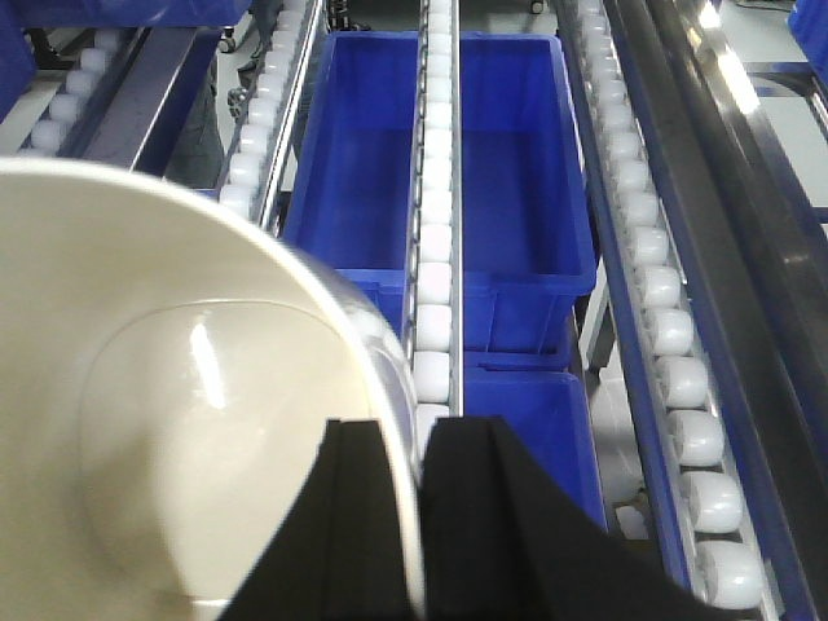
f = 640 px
- Depth-wise, which is further back, the blue crate near (531, 259) or the white foam block near (696, 432)?
- The blue crate
- Before I do anything, I need to know how wide the white foam block near (696, 432) is.
- 0.03 metres
